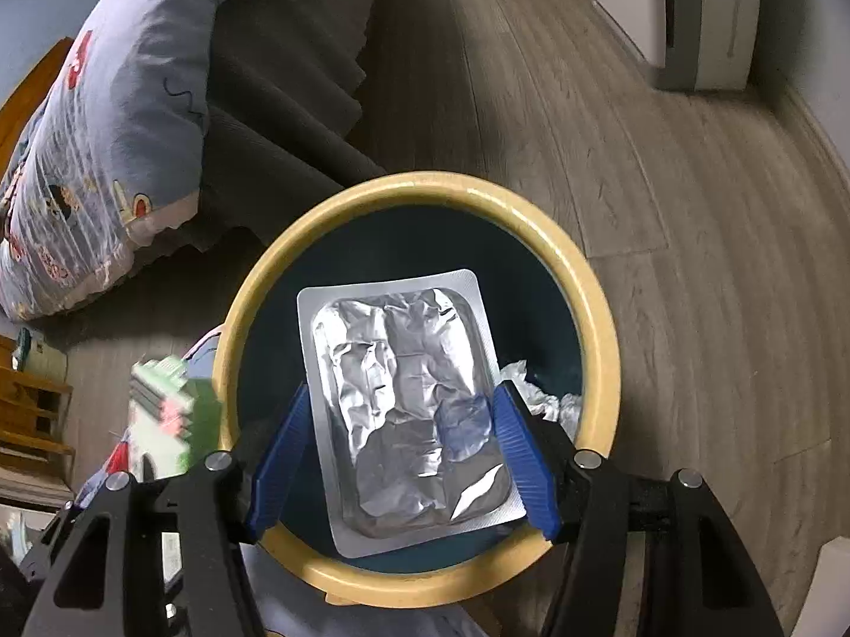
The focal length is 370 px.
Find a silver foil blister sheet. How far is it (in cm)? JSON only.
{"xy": [402, 374], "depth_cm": 11.9}
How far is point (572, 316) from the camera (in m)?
0.166
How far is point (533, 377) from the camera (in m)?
0.340
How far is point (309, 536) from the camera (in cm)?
18.8
